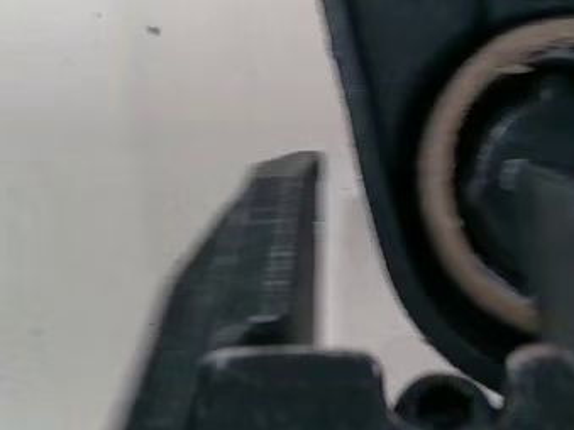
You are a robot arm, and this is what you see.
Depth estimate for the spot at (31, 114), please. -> 144 millimeters.
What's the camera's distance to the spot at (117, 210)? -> 141 millimeters.
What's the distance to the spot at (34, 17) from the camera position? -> 144 millimeters.
